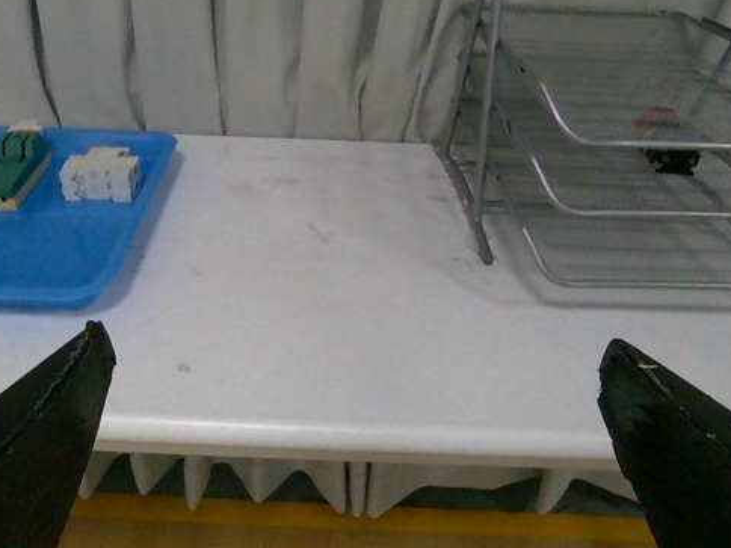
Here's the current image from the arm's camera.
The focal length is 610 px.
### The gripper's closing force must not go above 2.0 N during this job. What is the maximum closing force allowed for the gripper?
The maximum closing force allowed is 2.0 N.

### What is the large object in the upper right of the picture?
A tiered metal wire rack

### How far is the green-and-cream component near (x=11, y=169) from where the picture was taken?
66.5 cm

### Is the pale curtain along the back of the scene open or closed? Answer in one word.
Closed

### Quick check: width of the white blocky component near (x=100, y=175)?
8.6 cm

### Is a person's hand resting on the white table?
No, there isn't one.

